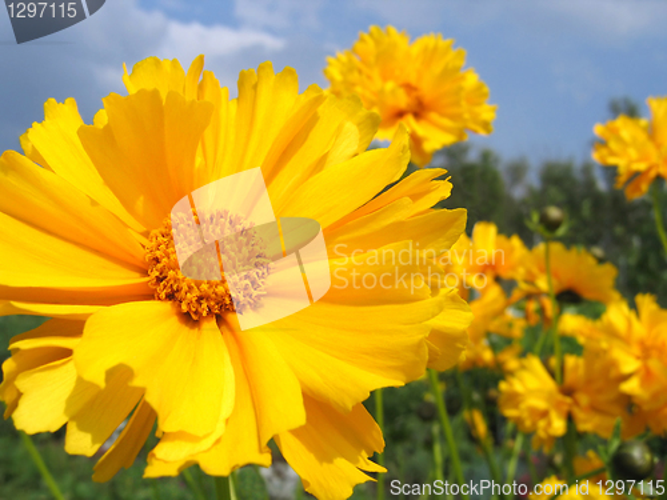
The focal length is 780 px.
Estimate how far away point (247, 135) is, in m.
0.104
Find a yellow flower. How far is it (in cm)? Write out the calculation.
Position in the image: (414, 88)
Edge pixels: (342, 52), (491, 128)
Size in the image = sqrt((491 - 342)**2 + (128 - 52)**2) = 167 px
Actual size ~ 4.2 cm
Depth = focal length * actual size / size in the image = 780 * 4.2 / 167 = 19.6 cm
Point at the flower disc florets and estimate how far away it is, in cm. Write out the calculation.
Position in the image: (207, 263)
Edge pixels: (146, 255), (270, 271)
Size in the image = sqrt((270 - 146)**2 + (271 - 255)**2) = 125 px
Actual size ~ 1.6 cm
Depth = focal length * actual size / size in the image = 780 * 1.6 / 125 = 10.0 cm
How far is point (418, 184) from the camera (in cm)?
9.6
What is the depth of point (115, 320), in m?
0.085
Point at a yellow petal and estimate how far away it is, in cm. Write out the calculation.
Position in the image: (350, 352)
Edge pixels: (276, 347), (426, 355)
Size in the image = sqrt((426 - 276)**2 + (355 - 347)**2) = 150 px
Actual size ~ 1.7 cm
Depth = focal length * actual size / size in the image = 780 * 1.7 / 150 = 8.8 cm
